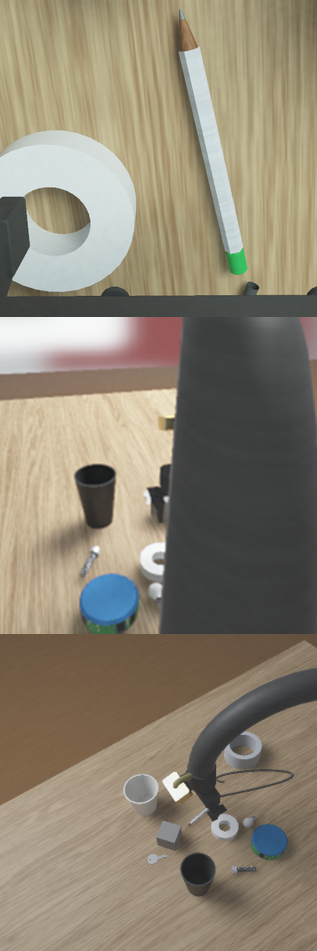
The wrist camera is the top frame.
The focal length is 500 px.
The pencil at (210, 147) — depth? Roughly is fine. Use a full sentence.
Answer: The depth at the pencil at (210, 147) is 21 centimetres.
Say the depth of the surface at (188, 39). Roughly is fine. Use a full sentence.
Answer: In this image, the depth of the surface at (188, 39) is roughly 19 centimetres.
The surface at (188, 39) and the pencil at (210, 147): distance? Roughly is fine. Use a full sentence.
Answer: Between the surface at (188, 39) and the pencil at (210, 147), the distance is 5 centimetres.
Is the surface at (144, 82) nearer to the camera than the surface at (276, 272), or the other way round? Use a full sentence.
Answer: Looking at the surface at (276, 272) and the surface at (144, 82), what sits nearer the lens is the surface at (144, 82).
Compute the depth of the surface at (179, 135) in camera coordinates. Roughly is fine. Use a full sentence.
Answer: The surface at (179, 135) is at a depth of 22 centimetres.
